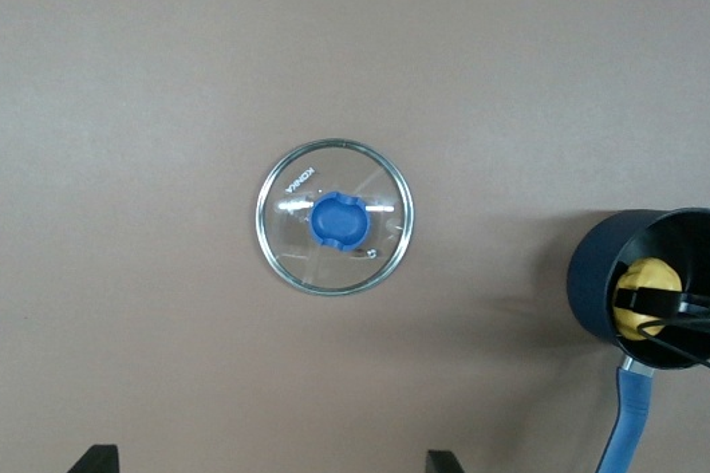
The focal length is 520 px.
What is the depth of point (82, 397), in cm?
59.6
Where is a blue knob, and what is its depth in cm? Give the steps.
Position in the image: (338, 216)
Opposite edges: (311, 211), (368, 230)
Span in the image = √((368 - 311)² + (230 - 211)²) = 60 px
True span ≈ 6.1 cm
Depth = focal length × true span / span in the image = 520 × 6.1 / 60 = 52.9 cm
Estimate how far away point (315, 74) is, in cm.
54.8
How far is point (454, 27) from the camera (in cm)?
54.7
